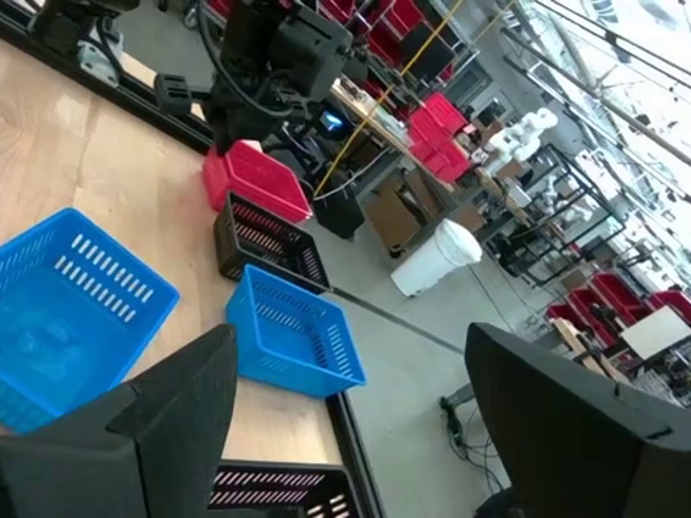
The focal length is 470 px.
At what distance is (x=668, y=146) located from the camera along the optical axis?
4.222 metres

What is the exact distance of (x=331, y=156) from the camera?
12.043 feet

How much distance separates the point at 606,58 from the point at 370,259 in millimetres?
3158

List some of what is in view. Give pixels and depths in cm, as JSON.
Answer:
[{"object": "blue basket", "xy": [39, 317], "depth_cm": 33.0}]

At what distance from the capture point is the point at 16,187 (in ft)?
1.278

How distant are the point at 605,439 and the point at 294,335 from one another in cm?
50.0

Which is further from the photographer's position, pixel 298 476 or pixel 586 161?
pixel 586 161

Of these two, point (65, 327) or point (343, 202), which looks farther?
point (343, 202)

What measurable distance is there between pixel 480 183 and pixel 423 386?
61.65 inches

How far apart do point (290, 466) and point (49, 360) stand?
0.190 meters

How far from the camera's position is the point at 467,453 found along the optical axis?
254.3 centimetres

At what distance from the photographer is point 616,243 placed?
15.014 feet

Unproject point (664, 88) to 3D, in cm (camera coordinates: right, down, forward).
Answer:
(274.7, -147.8, 423.4)

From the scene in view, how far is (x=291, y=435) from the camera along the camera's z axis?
45.0 cm

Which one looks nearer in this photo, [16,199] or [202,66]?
[16,199]

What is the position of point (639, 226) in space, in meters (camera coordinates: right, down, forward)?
(2.677, -0.296, 4.453)

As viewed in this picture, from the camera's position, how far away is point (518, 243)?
5.064 meters

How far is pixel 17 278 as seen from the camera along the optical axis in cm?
32.5
